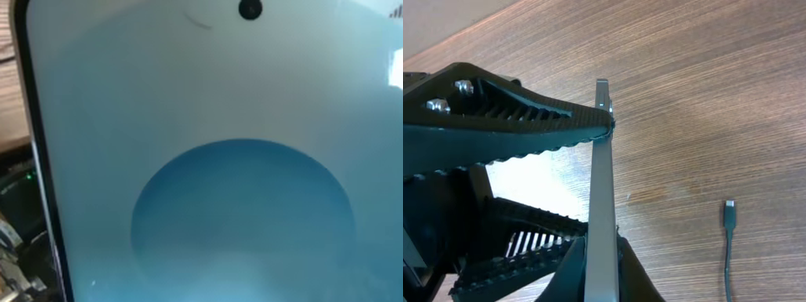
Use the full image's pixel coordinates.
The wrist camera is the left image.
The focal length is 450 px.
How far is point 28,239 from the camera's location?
511 millimetres

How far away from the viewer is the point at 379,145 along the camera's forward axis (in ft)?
0.237

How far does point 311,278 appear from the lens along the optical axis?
0.084 m

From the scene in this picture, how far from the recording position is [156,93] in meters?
0.072

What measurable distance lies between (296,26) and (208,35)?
1.3 cm

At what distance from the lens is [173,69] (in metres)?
0.070

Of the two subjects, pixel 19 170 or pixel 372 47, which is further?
pixel 19 170

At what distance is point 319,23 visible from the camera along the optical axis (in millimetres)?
66

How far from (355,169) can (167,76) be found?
1.37 inches

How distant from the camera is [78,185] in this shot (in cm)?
8.0

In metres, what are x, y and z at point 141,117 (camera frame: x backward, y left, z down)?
(-0.074, 0.010, -0.005)

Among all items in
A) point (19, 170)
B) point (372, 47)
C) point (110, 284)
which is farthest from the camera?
point (19, 170)

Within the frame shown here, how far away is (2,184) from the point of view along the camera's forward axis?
506 millimetres

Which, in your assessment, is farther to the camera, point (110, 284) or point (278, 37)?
point (110, 284)

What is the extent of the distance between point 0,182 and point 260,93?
49.1 centimetres

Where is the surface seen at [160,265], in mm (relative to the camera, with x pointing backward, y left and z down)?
(-86, 8, 22)

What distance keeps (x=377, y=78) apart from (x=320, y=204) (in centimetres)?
2.4
